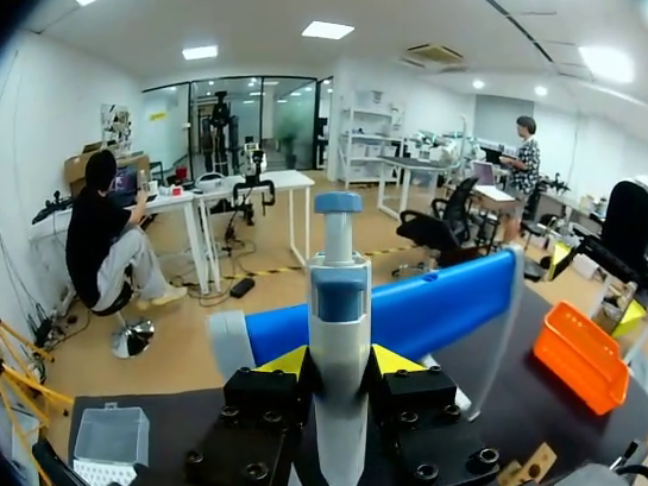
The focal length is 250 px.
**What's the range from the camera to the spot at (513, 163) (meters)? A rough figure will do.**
About 1.9 meters.

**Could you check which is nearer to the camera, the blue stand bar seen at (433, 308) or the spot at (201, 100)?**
The blue stand bar seen at (433, 308).

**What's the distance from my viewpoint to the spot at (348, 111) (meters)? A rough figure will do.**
About 4.1 meters.

